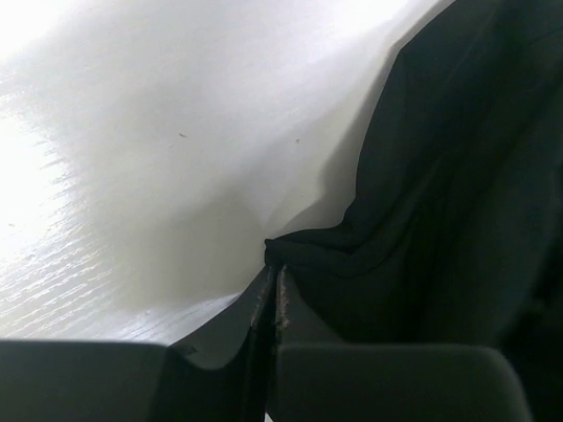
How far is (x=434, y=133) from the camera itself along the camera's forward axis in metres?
0.152

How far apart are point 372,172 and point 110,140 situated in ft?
0.286

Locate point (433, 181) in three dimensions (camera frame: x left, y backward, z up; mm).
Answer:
(-58, -156, 11)

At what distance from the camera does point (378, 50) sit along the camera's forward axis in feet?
0.453

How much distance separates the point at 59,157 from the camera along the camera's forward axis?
117 mm

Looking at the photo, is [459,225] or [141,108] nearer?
[141,108]

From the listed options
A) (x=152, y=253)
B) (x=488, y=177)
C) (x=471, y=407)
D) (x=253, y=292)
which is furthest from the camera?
(x=488, y=177)

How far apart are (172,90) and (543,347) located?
187 millimetres

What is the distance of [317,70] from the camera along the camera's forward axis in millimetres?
134

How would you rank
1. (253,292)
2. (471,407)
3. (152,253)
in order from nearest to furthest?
(471,407), (253,292), (152,253)

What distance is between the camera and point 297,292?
114 mm

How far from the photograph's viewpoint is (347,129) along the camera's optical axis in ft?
0.471

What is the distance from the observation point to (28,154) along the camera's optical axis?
11.4 cm

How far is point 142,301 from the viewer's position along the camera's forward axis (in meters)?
0.138

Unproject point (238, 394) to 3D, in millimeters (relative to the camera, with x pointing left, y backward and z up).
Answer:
(6, -55, -25)

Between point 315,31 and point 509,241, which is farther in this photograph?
point 509,241

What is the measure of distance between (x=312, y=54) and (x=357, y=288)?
0.085 metres

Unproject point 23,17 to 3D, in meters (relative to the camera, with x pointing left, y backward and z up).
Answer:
(0.064, -0.105, 0.048)

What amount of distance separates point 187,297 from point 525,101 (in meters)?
0.145

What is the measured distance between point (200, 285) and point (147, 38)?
0.079 meters

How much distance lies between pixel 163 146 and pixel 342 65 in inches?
2.49

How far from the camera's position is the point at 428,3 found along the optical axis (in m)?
0.139

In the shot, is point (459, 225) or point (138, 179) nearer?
point (138, 179)
